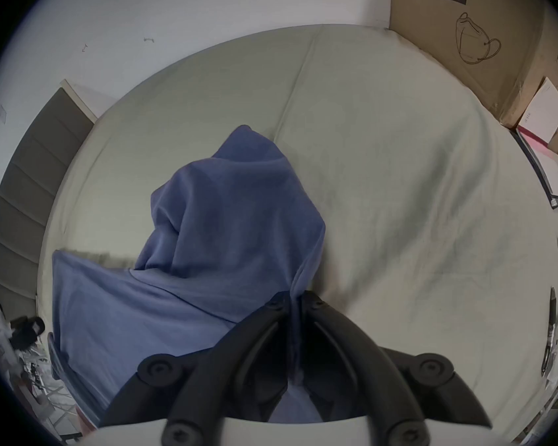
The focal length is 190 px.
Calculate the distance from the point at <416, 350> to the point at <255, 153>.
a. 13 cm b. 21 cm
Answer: b. 21 cm
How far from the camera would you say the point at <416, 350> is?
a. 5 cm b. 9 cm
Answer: b. 9 cm
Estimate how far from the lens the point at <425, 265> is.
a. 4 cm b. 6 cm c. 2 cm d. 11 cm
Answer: d. 11 cm
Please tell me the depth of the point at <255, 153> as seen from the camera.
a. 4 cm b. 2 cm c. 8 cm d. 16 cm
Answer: d. 16 cm
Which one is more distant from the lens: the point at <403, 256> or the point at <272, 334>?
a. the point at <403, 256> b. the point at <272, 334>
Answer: a. the point at <403, 256>
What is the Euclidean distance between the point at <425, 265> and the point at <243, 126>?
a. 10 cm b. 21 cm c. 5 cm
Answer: b. 21 cm
